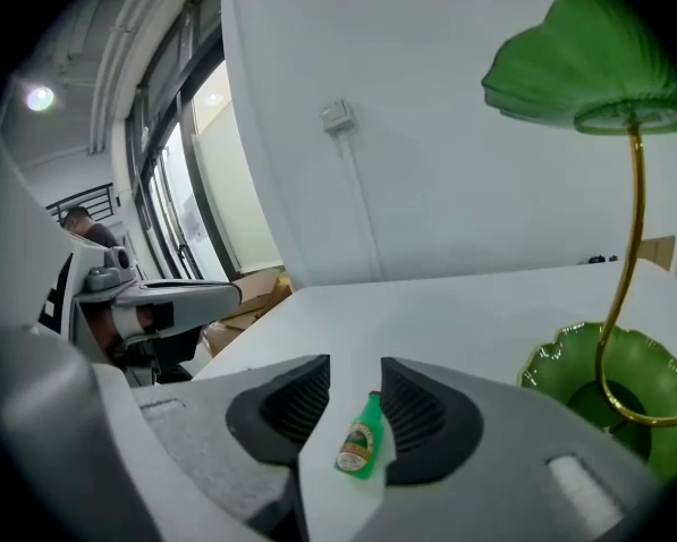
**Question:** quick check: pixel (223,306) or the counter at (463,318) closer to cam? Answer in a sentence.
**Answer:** Between pixel (223,306) and the counter at (463,318), the one closer to the camera is pixel (223,306).

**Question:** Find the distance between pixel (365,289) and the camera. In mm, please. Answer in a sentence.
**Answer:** In camera coordinates, pixel (365,289) has a depth of 458 mm.

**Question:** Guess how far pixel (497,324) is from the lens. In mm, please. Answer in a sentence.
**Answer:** The distance between the lens and pixel (497,324) is 195 mm.

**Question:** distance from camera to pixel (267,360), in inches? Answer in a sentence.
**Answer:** In camera coordinates, pixel (267,360) has a depth of 12.2 in.

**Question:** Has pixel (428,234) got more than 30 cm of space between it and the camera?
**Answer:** Yes

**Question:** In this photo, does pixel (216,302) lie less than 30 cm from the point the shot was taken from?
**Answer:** Yes

